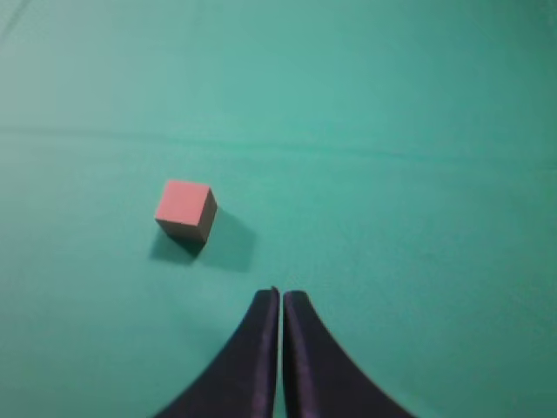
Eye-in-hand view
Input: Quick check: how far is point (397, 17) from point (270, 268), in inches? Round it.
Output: Approx. 10 inches.
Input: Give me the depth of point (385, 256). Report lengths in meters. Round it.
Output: Approx. 0.29 meters.
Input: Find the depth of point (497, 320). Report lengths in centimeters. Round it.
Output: Approx. 27 centimeters.
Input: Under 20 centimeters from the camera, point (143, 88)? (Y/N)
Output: N.
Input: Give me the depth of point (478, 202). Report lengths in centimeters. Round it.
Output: Approx. 31 centimeters.
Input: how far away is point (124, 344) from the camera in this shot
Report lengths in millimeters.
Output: Approx. 275 millimeters.
